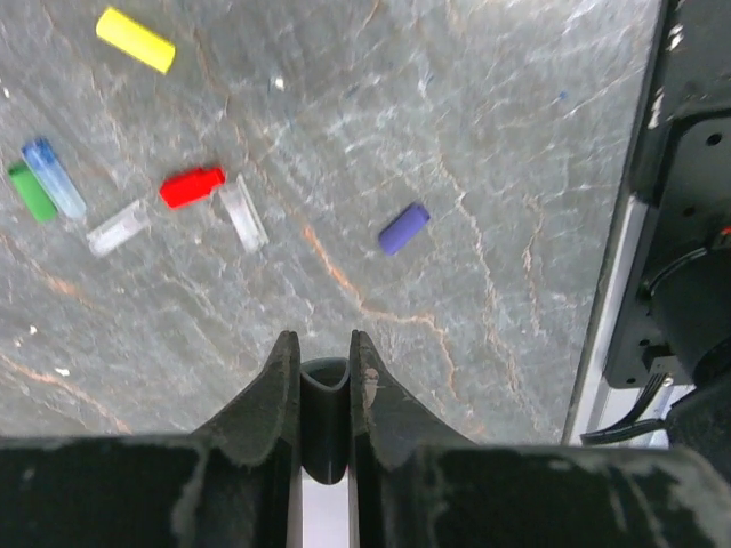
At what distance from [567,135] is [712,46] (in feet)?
0.21

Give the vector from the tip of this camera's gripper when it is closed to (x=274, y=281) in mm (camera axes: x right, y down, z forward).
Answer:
(-45, -14, 154)

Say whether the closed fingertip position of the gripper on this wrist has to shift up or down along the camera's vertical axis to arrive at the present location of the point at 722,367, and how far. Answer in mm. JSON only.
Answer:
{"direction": "down", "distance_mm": 23}

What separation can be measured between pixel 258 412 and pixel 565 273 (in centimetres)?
25.6

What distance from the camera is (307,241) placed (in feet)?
0.93

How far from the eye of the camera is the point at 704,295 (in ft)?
0.82

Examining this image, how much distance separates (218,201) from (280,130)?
2.19 inches

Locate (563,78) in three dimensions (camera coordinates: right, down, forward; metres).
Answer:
(0.087, -0.087, 0.224)

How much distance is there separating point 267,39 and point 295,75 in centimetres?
1.9

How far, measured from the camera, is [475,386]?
371 millimetres

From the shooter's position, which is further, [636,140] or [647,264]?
[647,264]

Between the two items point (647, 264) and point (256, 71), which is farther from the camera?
point (647, 264)

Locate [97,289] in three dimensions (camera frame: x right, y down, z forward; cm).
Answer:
(-17.2, 1.0, 30.6)

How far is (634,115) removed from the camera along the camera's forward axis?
0.23 metres

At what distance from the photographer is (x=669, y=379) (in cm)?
35.2

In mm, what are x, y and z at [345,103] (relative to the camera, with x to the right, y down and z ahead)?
(-10, -79, 230)

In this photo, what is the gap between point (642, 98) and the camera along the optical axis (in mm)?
230

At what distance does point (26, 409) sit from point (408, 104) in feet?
1.31

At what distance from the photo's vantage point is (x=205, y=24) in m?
0.21

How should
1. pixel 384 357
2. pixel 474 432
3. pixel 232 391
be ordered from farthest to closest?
1. pixel 474 432
2. pixel 232 391
3. pixel 384 357

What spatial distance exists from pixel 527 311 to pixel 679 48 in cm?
16.1

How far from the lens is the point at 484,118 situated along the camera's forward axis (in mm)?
235

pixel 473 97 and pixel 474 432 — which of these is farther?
pixel 474 432

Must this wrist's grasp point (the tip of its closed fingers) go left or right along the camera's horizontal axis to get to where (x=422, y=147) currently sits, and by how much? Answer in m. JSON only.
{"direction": "right", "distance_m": 0.039}

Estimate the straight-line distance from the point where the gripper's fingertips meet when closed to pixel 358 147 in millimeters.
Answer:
126

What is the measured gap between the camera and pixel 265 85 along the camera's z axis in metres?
0.22

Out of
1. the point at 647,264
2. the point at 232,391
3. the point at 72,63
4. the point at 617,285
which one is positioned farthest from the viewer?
the point at 232,391
